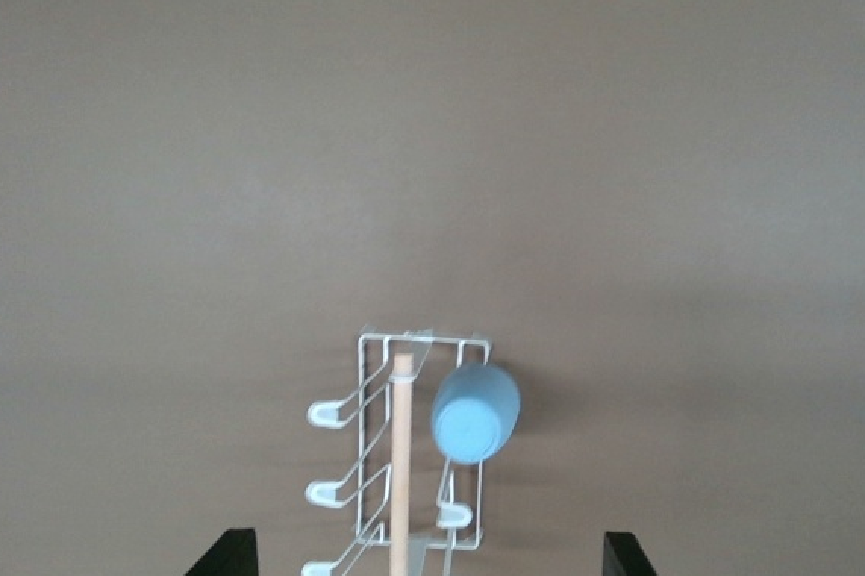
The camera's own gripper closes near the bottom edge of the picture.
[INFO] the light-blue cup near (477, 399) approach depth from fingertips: 29.2 centimeters
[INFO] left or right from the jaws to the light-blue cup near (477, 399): right
